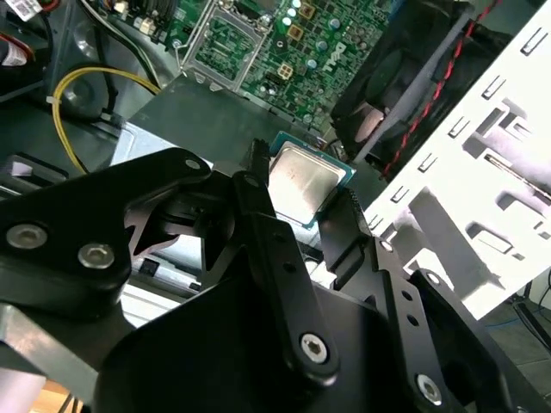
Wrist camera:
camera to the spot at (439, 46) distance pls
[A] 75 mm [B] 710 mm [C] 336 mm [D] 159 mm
[D]
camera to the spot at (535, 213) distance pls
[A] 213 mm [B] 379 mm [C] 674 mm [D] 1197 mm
[B]
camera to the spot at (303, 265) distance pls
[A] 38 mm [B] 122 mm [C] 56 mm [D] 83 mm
[D]
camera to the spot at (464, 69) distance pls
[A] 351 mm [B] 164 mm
[B]
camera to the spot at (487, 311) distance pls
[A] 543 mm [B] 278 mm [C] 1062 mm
[B]
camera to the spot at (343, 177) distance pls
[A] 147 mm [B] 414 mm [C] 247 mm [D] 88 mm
[A]
